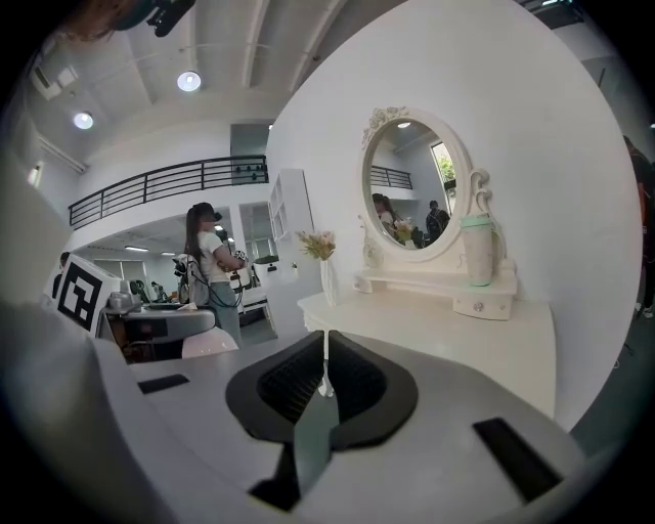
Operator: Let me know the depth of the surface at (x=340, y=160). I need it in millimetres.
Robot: 917 millimetres
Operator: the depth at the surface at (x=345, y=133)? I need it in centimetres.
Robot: 80.5 centimetres
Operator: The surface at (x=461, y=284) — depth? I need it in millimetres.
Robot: 380 millimetres
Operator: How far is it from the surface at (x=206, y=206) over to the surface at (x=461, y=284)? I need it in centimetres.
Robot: 160.2 centimetres
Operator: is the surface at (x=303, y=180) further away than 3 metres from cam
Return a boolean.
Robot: False
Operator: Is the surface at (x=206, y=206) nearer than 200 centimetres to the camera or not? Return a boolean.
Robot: True
